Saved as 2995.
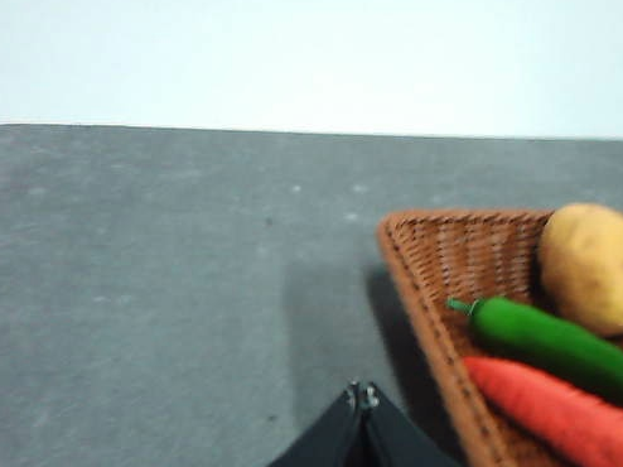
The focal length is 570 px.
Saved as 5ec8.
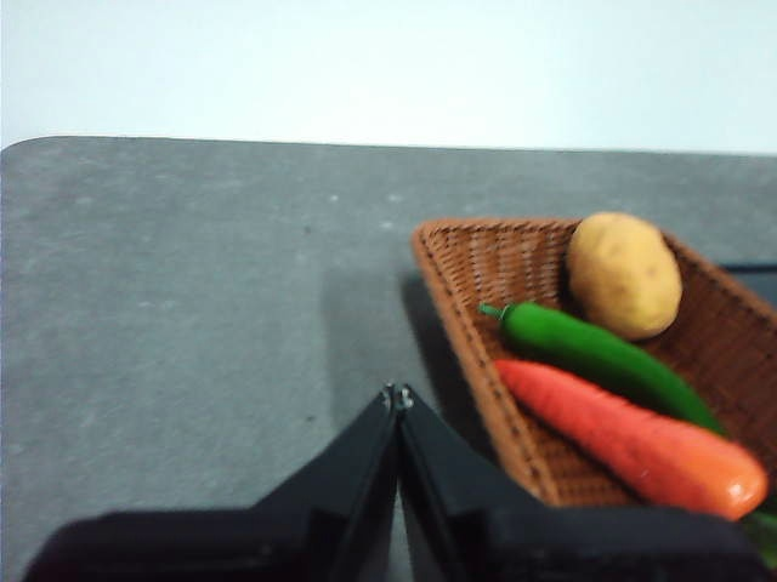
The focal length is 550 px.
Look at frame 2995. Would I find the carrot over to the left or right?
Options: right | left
right
